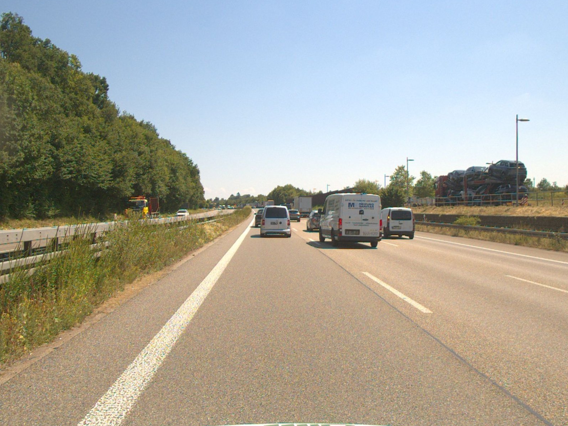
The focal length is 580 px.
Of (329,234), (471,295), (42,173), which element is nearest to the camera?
(471,295)

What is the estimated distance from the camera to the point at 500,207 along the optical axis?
146ft

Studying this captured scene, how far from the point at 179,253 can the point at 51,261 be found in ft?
28.7

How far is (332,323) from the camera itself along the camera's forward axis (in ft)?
26.7

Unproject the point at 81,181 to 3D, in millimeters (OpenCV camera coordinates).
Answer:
(-26112, -3880, 74124)

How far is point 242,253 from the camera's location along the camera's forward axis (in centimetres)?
2068

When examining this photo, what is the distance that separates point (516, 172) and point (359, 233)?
31.3m

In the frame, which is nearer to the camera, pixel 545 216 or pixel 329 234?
pixel 329 234

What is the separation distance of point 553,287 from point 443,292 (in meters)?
2.91

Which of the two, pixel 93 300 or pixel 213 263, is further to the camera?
pixel 213 263

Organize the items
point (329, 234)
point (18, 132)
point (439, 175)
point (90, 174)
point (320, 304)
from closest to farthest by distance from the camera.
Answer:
point (320, 304) → point (329, 234) → point (18, 132) → point (439, 175) → point (90, 174)

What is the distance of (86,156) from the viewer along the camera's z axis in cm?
7639

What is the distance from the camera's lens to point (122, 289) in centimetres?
1130

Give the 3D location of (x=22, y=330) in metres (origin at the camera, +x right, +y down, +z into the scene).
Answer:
(-3.18, 1.36, 7.01)

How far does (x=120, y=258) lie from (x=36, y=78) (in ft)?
203

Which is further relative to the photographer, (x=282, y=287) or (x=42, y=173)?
(x=42, y=173)

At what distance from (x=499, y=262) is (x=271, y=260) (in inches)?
295

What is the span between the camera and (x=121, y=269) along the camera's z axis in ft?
41.6

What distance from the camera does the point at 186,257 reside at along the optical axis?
19194 millimetres

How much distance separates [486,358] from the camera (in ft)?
20.8

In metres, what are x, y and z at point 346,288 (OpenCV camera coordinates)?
(1.27, 1.47, 11.85)

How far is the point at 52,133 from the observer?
219 ft

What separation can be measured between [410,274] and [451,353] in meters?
8.40
